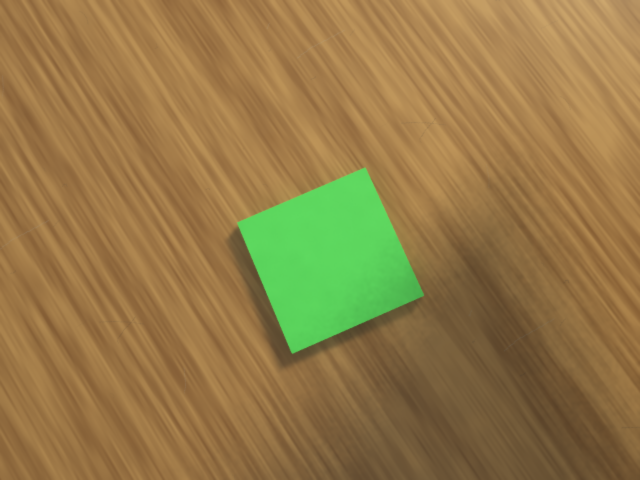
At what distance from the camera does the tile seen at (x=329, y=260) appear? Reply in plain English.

About 0.252 m from the camera.

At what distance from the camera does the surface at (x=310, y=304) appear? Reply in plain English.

About 0.249 m from the camera.

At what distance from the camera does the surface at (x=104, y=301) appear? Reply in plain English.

About 0.256 m from the camera.

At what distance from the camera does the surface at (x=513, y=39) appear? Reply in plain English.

About 0.269 m from the camera.

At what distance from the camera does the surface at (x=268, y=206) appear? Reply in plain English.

About 0.261 m from the camera.

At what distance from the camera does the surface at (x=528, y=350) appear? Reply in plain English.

About 0.250 m from the camera.

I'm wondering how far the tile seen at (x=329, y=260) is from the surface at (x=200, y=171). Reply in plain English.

They're about 0.072 m apart.

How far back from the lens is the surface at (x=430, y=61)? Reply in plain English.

0.269 m.

